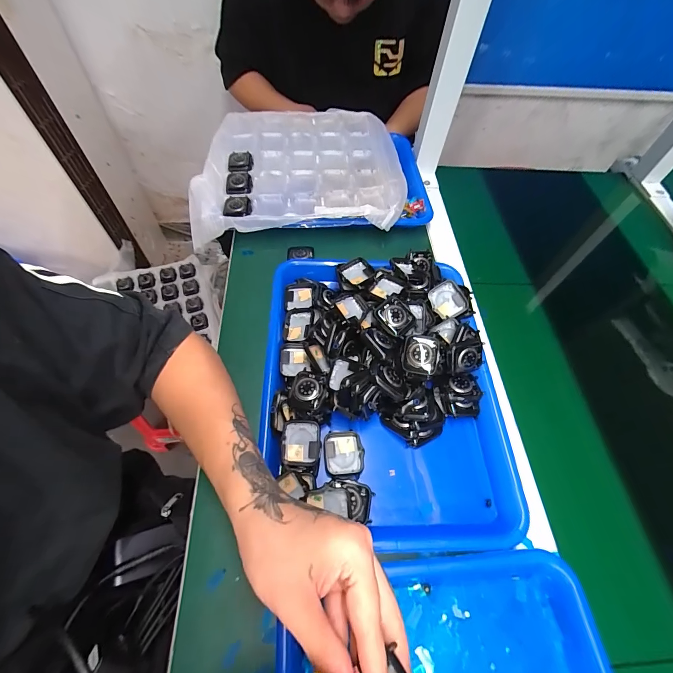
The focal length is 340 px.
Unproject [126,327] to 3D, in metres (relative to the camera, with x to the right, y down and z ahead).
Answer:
(-0.190, -0.009, 0.305)

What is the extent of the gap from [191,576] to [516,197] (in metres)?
0.835

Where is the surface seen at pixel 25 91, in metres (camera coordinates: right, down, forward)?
(-0.715, -0.562, 0.772)

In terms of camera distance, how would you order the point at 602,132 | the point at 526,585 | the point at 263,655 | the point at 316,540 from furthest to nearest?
the point at 602,132 → the point at 526,585 → the point at 263,655 → the point at 316,540

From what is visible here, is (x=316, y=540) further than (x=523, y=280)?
No

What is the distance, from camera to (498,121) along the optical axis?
1.135 meters

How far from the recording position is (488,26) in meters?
0.853

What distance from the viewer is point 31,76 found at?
0.787m

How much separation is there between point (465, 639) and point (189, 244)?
59.98 inches

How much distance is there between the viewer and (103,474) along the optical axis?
0.980ft

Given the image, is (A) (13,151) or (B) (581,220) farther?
(A) (13,151)

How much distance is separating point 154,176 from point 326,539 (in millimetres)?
1430

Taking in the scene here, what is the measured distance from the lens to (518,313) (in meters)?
0.871

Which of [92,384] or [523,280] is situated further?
[523,280]

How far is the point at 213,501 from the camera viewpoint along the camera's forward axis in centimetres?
31.6

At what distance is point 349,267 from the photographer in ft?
1.409

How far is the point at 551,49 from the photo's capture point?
0.975 m

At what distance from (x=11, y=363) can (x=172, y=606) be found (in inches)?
11.12

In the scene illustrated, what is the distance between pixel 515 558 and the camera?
288 mm

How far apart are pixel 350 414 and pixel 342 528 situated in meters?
0.136

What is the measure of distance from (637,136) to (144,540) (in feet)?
5.510

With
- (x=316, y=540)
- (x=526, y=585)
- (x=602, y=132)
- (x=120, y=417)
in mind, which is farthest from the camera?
(x=602, y=132)

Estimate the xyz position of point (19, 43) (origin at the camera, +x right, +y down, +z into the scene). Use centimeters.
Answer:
(-70.8, -65.2, 75.0)
